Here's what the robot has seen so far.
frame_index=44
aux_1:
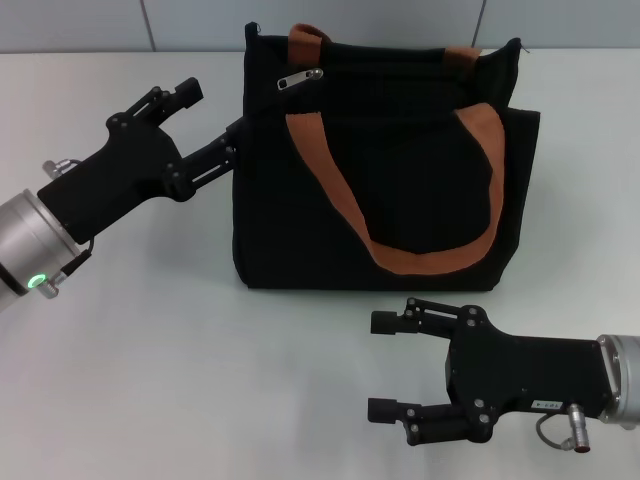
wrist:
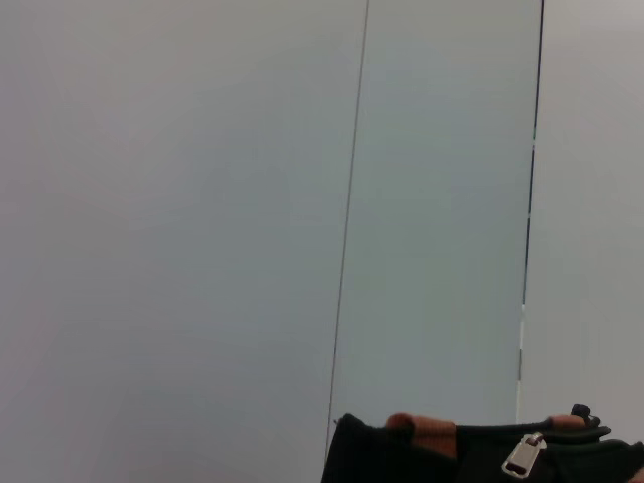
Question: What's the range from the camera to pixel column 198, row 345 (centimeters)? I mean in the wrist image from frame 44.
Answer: Approx. 47.5 centimetres.

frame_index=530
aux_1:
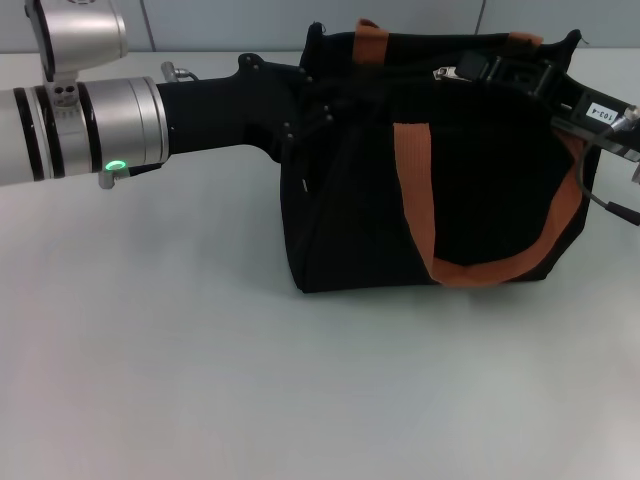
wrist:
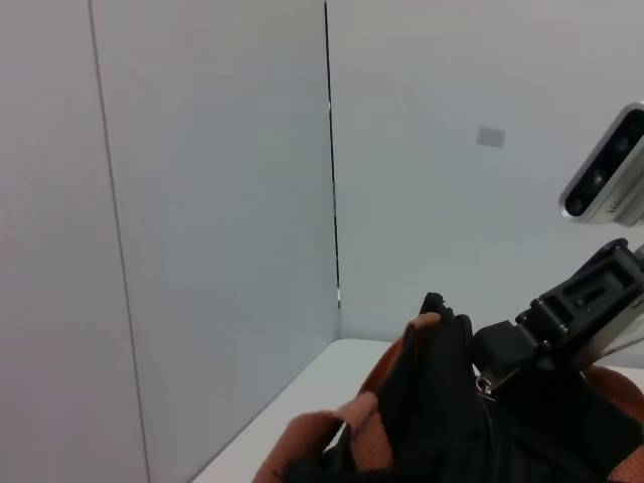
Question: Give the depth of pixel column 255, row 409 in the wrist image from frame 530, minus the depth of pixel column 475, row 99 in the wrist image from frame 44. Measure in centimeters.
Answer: -14.4 centimetres.

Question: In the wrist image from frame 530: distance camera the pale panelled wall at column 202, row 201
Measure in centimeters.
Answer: Approx. 54.1 centimetres.

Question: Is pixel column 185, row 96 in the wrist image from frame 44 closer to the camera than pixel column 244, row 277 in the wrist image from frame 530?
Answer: Yes.

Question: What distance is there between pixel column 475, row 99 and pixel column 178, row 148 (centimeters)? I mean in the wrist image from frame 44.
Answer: Approx. 46.2 centimetres.

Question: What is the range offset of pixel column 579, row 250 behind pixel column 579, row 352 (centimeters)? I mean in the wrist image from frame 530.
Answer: Approx. 43.7 centimetres.

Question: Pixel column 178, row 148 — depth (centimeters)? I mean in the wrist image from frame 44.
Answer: Approx. 46.4 centimetres.

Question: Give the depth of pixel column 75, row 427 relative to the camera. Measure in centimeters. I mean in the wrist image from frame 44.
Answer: Approx. 40.6 centimetres.

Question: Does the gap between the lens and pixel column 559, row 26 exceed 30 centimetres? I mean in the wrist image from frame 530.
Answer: Yes.

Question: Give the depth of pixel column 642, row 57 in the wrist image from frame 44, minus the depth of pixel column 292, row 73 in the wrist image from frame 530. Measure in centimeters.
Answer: 12.9 centimetres.

